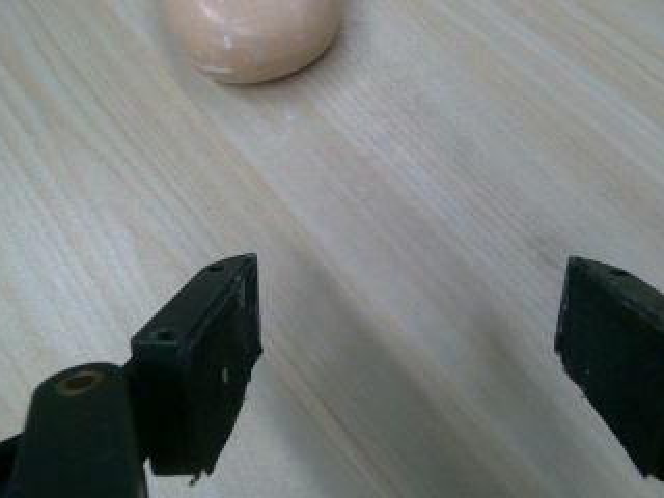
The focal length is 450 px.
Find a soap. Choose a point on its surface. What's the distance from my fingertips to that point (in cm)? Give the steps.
Where the fingertips would meet: at (400, 275), depth ≈ 11.2 cm
Soap: at (247, 40), depth ≈ 12.6 cm
Ahead = object depth - fingertip depth = 12.6 - 11.2 = 1.4 cm
Right of the fingertips ≈ -4.2 cm
Down from the fingertips ≈ -6.5 cm
Total distance = √(ahead² + right² + down²) = √(1.4² + (-4.2)² + (-6.5)²) = 7.9 cm
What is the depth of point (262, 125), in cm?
14.3
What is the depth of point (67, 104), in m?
0.148
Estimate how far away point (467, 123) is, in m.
0.139
